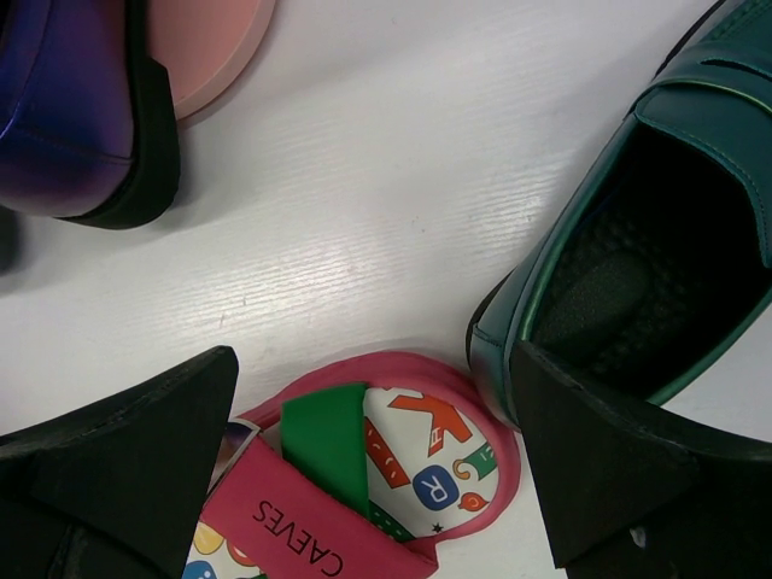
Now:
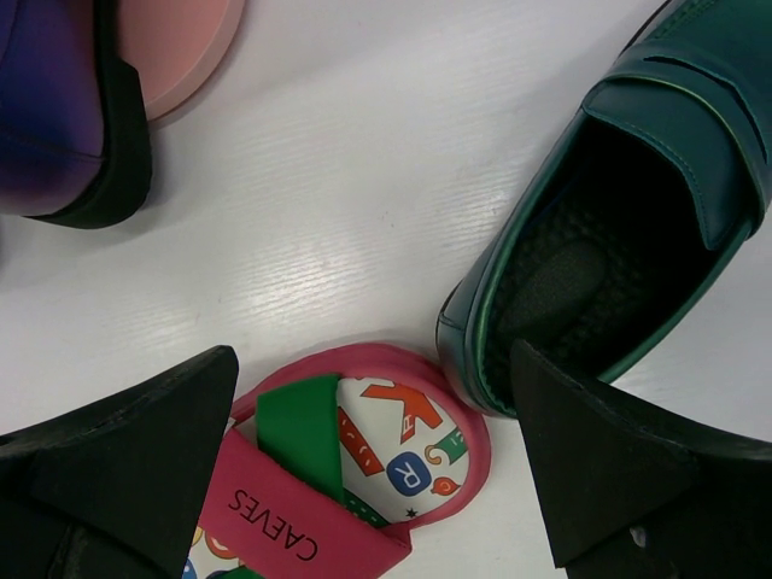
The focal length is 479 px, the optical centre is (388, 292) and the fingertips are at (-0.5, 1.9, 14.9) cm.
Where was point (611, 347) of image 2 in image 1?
[654, 365]
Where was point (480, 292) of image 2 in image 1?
[521, 306]
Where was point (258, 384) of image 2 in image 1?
[282, 390]
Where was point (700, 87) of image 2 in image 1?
[764, 93]
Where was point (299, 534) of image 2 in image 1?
[324, 549]
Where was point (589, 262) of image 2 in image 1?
[631, 275]
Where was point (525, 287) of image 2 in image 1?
[563, 300]
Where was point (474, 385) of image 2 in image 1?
[512, 402]
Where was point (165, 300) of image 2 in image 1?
[190, 302]
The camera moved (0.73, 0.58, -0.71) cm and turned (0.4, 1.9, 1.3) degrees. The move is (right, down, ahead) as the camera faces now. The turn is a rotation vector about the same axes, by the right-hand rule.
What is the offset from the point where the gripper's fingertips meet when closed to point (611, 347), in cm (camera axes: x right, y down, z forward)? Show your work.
In image 1: (654, 365)
Lens distortion: small
Corrected for the turn = (654, 365) rotated by (-0.4, -1.9, -1.3) degrees = (635, 361)
Shift in x = 635 − 611 = 24 px
Pixels from centre = 635 − 388 = 247 px
Depth = (focal length × move right − pixels from centre × move ahead) / shift = (479 × 0.73 − 247 × (-0.71)) / 24 = (349.67 − (-175.37)) / 24 = 525.04 / 24 = 21.9 cm
Right of the camera = (x − centre x) × depth / focal length = (611 − 388) × 21.9 / 479 = 10.2 cm
Down from the camera = (y − centre y) × depth / focal length = (347 − 292) × 21.9 / 479 = 2.5 cm
Offset = (right, down, depth) − fingertips = (10.2, 2.5, 21.9) − (-0.5, 1.9, 14.9) = (10.7, 0.6, 7.0) cm
Would closing now pinch that exact spot? no
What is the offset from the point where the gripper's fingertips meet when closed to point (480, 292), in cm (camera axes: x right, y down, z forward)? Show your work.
In image 1: (521, 306)
Lens distortion: small
Corrected for the turn = (521, 306) rotated by (-0.4, -1.9, -1.3) degrees = (504, 306)
Shift in x = 504 − 480 = 24 px
Pixels from centre = 504 − 388 = 116 px
Depth = (focal length × move right − pixels from centre × move ahead) / shift = (479 × 0.73 − 116 × (-0.71)) / 24 = (349.67 − (-82.36)) / 24 = 432.03 / 24 = 18.0 cm
Right of the camera = (x − centre x) × depth / focal length = (480 − 388) × 18.0 / 479 = 3.5 cm
Down from the camera = (y − centre y) × depth / focal length = (292 − 292) × 18.0 / 479 = 0.0 cm
Offset = (right, down, depth) − fingertips = (3.5, 0.0, 18.0) − (-0.5, 1.9, 14.9) = (4.0, -1.9, 3.1) cm
Would closing now pinch that exact spot? no
